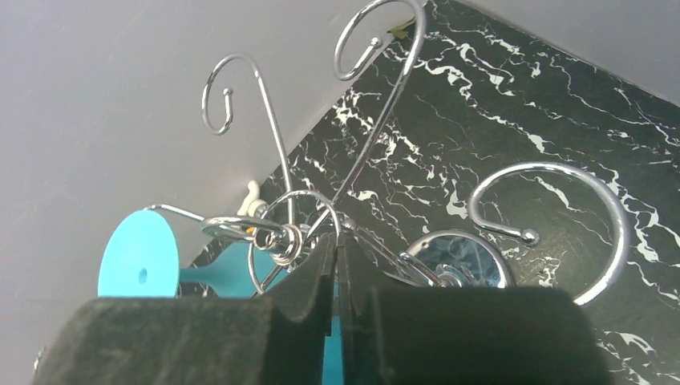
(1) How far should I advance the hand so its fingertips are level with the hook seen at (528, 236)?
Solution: 0.137 m
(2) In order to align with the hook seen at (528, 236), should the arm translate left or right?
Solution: right
